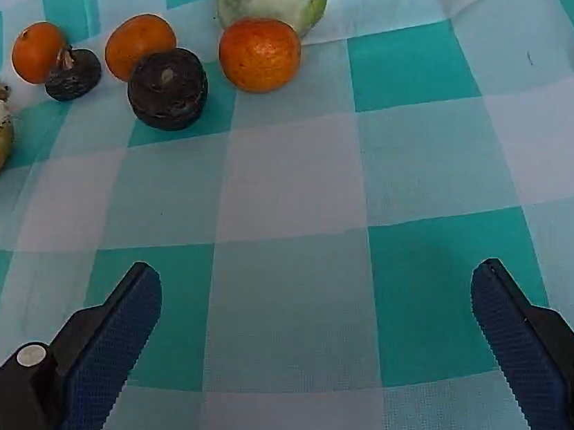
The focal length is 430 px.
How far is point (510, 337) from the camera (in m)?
0.084
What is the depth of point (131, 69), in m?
0.196
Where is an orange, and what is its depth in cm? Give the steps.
Position in the image: (259, 52)
Edges: (218, 55), (300, 55)
Apparent size = 300 - 218 = 82 px
True size: about 3.7 cm
Distance from the camera = focal length * true size / apparent size = 430 * 3.7 / 82 = 19.4 cm
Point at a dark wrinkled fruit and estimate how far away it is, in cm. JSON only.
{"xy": [167, 90], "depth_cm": 19.0}
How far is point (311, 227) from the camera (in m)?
0.152
